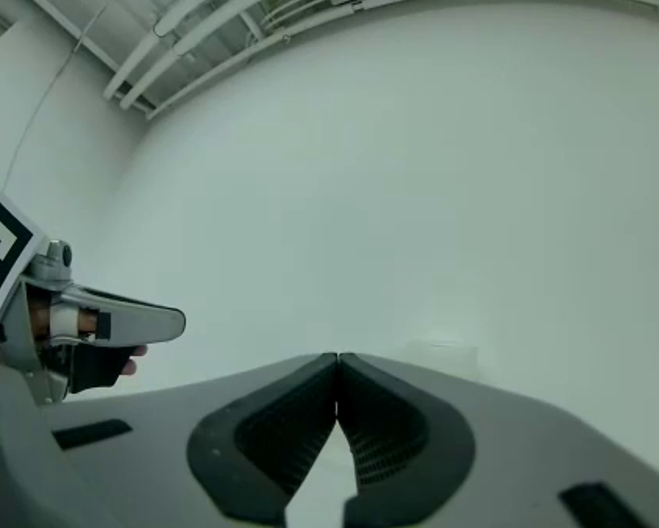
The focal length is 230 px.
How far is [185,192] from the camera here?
2.786ft

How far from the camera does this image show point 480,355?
13.03 inches

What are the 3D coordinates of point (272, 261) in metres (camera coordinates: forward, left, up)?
(0.549, 0.135, 0.005)

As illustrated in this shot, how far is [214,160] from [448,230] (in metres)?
0.870

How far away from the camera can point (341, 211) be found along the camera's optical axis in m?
0.509

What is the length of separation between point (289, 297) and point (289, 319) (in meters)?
0.047

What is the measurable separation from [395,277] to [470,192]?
0.731 feet

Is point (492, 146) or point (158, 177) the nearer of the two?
point (492, 146)

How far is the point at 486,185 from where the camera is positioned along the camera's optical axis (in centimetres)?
39.3

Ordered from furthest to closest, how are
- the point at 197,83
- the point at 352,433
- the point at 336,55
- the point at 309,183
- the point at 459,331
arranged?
1. the point at 197,83
2. the point at 336,55
3. the point at 309,183
4. the point at 459,331
5. the point at 352,433

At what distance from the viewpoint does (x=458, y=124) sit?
451 millimetres

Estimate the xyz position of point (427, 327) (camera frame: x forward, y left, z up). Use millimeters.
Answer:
(378, -164, -109)

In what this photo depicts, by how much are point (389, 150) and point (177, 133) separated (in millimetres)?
1351

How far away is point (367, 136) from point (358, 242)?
11.55 inches

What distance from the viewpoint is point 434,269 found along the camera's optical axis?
0.398 meters

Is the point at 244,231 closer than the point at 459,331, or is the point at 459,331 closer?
the point at 459,331

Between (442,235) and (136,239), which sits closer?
(442,235)

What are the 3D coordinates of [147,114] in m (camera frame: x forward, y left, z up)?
(1.519, 1.610, 1.264)

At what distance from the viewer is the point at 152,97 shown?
4.959 feet

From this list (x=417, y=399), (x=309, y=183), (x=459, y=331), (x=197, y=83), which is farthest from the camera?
(x=197, y=83)

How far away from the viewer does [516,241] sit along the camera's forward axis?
347 mm

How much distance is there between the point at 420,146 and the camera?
0.475 metres

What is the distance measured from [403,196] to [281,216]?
0.984 ft
